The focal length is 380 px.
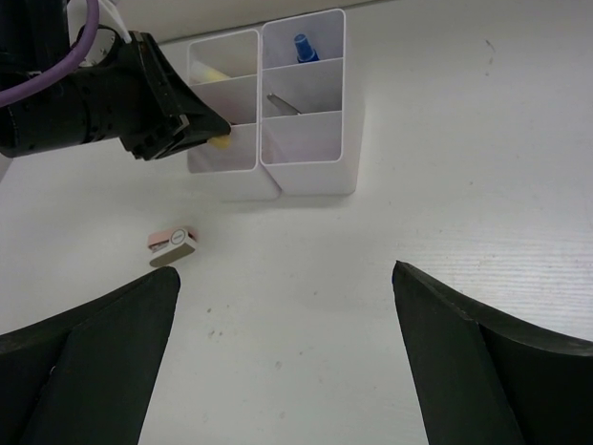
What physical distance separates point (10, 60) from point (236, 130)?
22.8cm

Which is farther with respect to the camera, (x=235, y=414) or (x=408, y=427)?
(x=235, y=414)

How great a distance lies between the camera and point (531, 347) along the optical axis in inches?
2.58

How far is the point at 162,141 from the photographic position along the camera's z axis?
33.4cm

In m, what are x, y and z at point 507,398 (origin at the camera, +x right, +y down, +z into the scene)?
(0.038, 0.032, 0.067)

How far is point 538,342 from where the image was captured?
0.232 feet

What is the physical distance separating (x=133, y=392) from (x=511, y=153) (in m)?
0.422

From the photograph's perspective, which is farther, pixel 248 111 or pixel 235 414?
pixel 248 111

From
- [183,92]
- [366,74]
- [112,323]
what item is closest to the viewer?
[112,323]

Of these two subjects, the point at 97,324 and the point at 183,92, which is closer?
the point at 97,324

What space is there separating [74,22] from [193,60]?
217mm

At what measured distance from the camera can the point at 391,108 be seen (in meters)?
0.479

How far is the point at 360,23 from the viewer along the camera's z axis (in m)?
0.569

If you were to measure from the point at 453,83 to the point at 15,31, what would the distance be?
17.25 inches

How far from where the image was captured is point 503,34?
0.472m

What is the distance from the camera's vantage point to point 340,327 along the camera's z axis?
38.1 centimetres

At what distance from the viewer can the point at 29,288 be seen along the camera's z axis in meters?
0.556

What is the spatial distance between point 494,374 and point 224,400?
369 millimetres

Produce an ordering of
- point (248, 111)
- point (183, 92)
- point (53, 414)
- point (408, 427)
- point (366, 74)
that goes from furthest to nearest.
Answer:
point (366, 74) → point (248, 111) → point (183, 92) → point (408, 427) → point (53, 414)

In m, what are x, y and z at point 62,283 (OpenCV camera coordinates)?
(-0.336, 0.087, 0.538)

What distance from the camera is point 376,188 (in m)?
0.436

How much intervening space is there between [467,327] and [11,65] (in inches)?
11.24

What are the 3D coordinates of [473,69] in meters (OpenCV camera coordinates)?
(0.219, -0.190, 0.464)
